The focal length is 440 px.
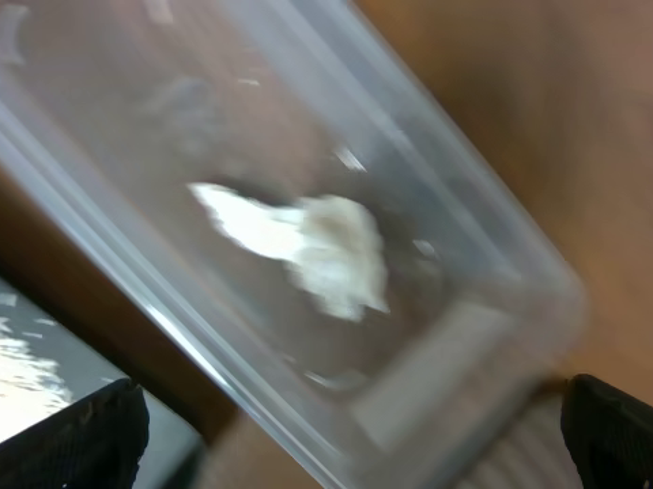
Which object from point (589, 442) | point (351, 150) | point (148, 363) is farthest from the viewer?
point (351, 150)

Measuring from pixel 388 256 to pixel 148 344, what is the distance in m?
0.148

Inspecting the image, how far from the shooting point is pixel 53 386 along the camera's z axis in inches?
9.44

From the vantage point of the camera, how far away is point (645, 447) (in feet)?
0.204

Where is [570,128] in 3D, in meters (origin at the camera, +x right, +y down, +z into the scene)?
(0.170, -0.081, 0.297)

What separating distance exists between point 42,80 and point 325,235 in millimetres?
178

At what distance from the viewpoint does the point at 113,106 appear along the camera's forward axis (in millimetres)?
254

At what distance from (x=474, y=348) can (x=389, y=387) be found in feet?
0.199

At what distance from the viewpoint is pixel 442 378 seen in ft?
0.903

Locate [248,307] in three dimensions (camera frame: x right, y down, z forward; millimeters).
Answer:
(-45, 37, 260)

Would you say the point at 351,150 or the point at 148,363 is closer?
the point at 148,363

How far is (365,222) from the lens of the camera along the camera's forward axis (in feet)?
0.889

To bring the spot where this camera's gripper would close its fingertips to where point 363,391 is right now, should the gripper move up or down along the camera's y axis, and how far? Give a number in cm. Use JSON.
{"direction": "down", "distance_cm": 5.6}

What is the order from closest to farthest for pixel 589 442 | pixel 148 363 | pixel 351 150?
pixel 589 442, pixel 148 363, pixel 351 150

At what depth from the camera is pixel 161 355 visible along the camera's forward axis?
9.91 inches

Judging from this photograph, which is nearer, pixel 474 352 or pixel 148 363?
pixel 148 363

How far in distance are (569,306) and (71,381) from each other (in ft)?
1.007

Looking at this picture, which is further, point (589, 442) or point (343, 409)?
point (343, 409)

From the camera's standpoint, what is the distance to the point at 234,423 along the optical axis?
10.08 inches

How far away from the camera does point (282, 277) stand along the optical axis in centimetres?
26.3

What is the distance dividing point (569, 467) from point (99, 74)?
380 millimetres

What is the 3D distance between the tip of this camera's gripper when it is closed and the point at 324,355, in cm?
17.3

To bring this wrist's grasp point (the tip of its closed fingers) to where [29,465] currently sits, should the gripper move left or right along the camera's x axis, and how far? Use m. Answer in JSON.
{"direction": "left", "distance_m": 0.049}

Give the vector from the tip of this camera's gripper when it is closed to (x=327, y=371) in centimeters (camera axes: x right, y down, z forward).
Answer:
(-0.3, 4.2, 17.0)

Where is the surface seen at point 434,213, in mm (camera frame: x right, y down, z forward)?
(69, -19, 279)

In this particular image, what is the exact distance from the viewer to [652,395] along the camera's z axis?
29.7cm

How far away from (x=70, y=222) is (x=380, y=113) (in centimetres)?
19.0
